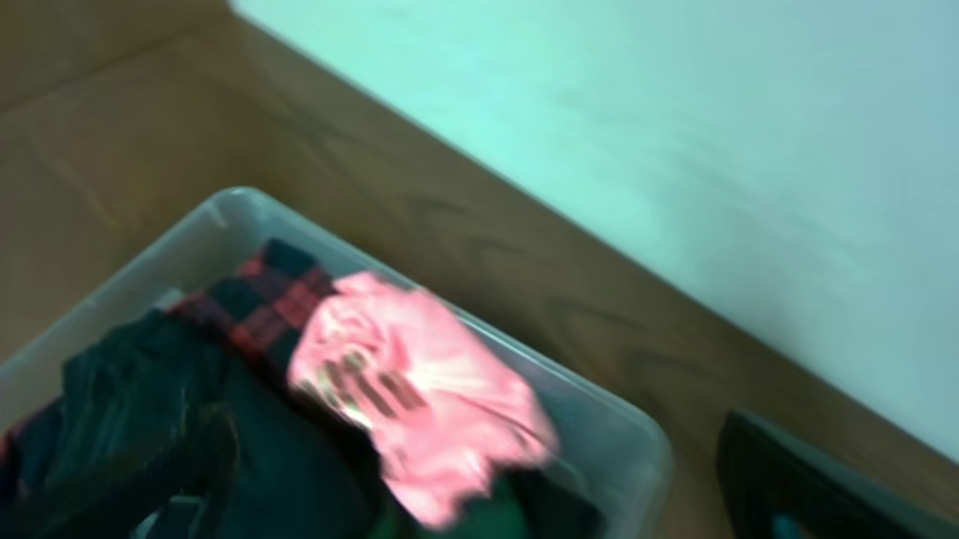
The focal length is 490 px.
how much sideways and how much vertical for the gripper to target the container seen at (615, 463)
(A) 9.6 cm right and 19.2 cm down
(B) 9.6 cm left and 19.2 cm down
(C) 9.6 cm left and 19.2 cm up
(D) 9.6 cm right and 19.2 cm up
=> (A) 9.6 cm right and 19.2 cm down
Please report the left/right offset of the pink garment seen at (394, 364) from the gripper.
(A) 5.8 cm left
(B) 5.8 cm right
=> (A) 5.8 cm left
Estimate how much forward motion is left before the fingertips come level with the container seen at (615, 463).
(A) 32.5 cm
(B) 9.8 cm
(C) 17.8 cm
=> (C) 17.8 cm
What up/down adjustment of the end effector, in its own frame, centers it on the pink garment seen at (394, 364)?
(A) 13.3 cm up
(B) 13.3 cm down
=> (B) 13.3 cm down
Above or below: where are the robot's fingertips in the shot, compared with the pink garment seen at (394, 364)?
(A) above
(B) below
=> (B) below
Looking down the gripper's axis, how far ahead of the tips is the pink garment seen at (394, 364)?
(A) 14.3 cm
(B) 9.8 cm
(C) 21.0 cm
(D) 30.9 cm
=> (C) 21.0 cm
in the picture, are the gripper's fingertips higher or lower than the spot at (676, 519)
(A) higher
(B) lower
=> (A) higher
